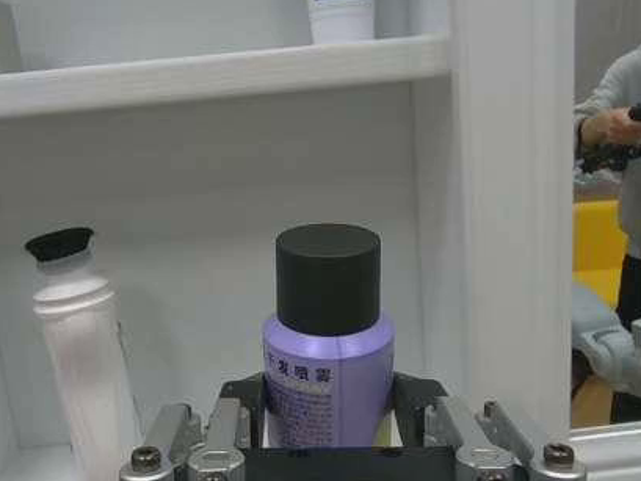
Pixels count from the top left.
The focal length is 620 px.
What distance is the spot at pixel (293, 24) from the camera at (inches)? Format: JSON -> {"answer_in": 13}
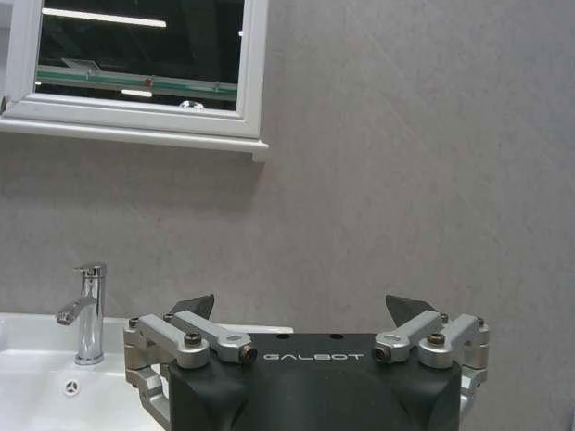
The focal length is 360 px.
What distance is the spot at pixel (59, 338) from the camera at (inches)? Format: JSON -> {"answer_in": 28}
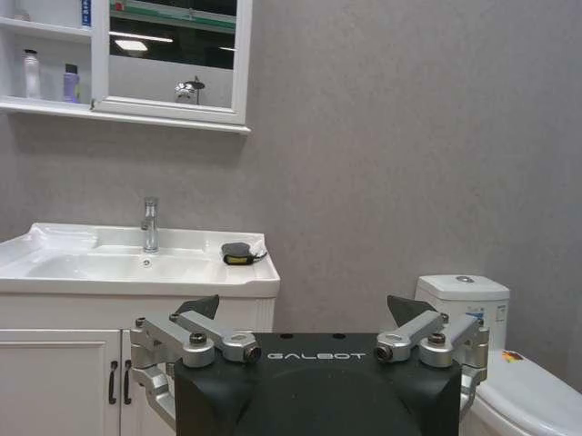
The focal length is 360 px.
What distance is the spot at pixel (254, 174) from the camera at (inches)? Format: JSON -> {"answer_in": 52}
